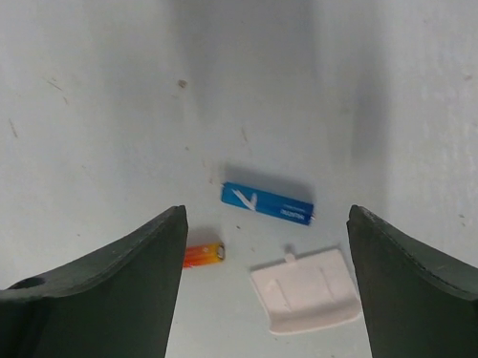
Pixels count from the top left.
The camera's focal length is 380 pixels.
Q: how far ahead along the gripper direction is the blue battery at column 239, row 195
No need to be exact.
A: roughly 2 cm
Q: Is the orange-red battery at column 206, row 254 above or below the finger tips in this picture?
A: below
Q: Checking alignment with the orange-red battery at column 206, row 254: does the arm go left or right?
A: left
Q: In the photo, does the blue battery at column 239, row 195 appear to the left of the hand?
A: yes
